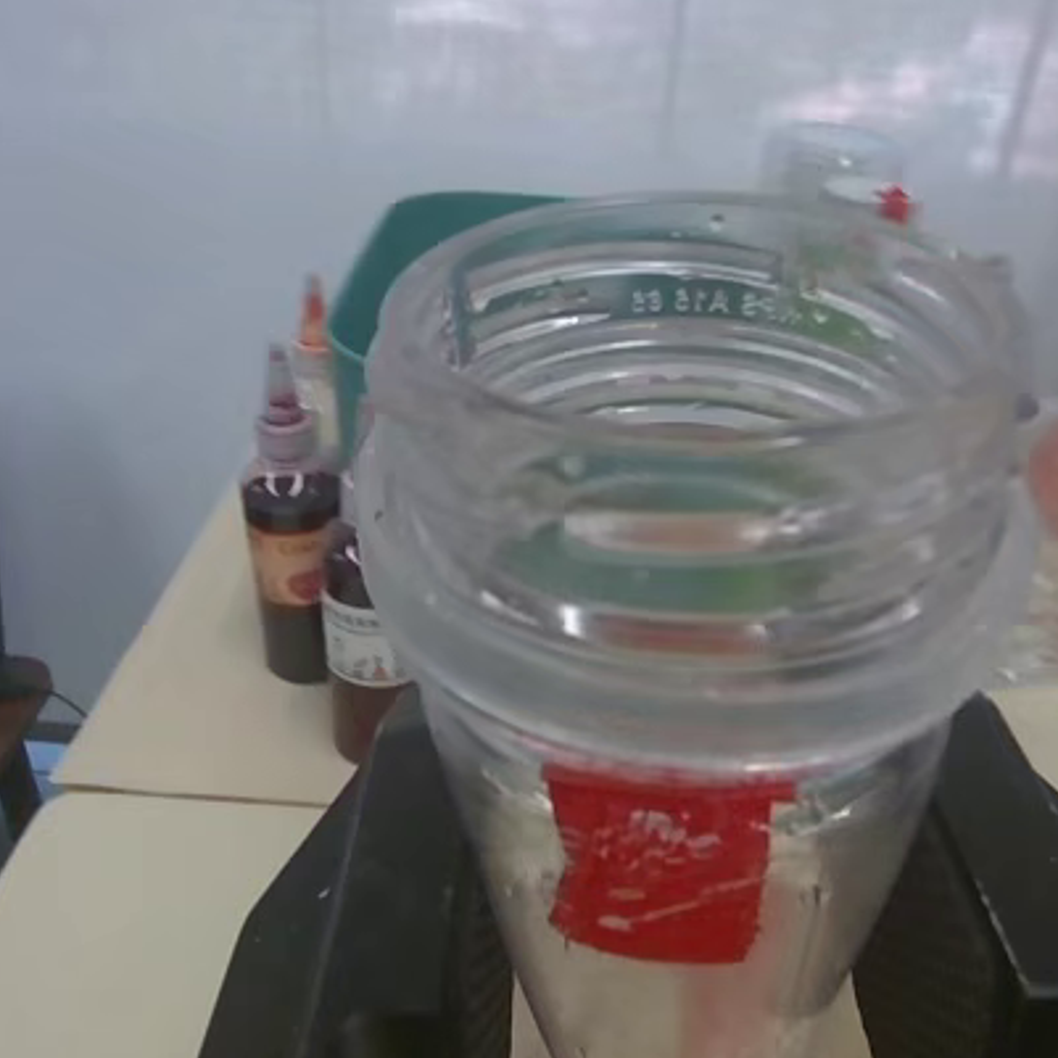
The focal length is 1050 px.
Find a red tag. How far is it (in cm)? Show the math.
Position in the image: (666, 861)
Edge pixels: (565, 861), (762, 874)
Apparent span = sqrt((762 - 565)^2 + (874 - 861)^2) = 197 px
Physical span: about 1.1 cm
Depth = focal length * physical span / apparent span = 1050 * 1.1 / 197 = 5.9 cm
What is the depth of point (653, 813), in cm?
5.8
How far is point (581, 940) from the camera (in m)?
0.063
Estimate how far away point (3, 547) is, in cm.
92.6
